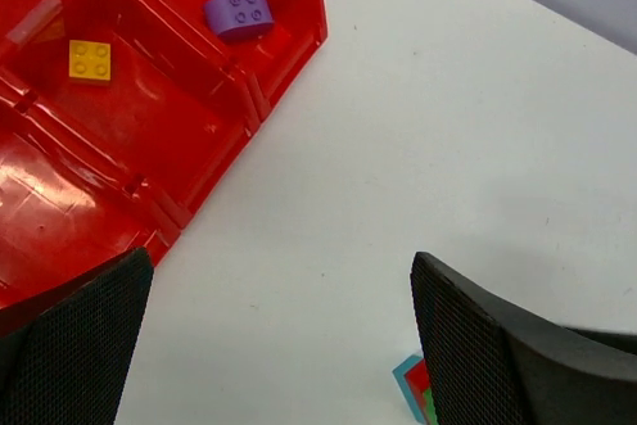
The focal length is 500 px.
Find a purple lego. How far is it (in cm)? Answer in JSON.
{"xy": [239, 17], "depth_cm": 44.7}
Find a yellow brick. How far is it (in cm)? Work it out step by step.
Location: (90, 59)
Opposite edges: (69, 60), (109, 60)
Size in pixels = 109 - 69 = 40 px
Physical size ≈ 3.0 cm
Depth = focal length × physical size / size in pixels = 500 × 3.0 / 40 = 37.5 cm
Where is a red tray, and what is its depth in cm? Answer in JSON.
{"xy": [31, 173], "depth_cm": 39.9}
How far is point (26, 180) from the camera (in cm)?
39.7
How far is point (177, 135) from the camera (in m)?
0.452
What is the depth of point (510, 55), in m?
0.644
